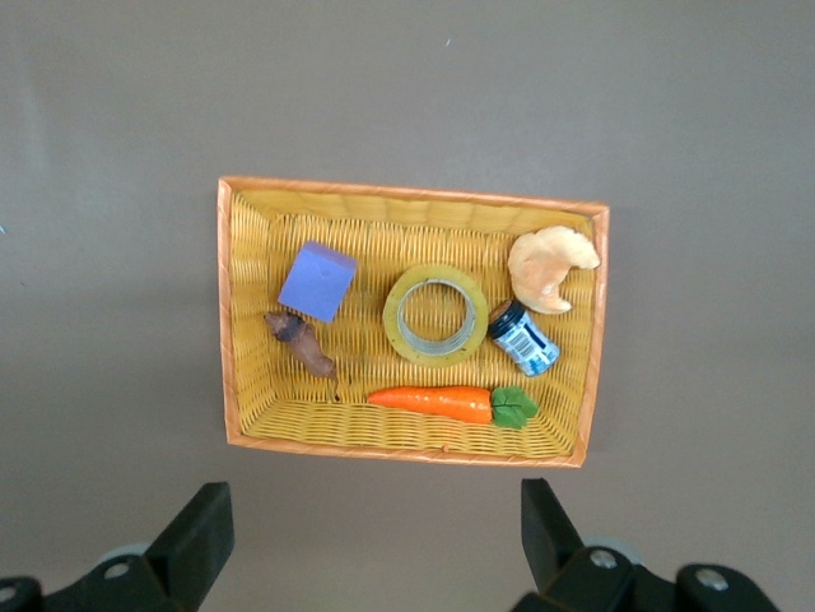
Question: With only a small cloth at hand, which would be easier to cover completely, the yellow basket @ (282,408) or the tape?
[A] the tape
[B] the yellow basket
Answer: A

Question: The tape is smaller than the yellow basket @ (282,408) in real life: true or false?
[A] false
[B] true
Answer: B

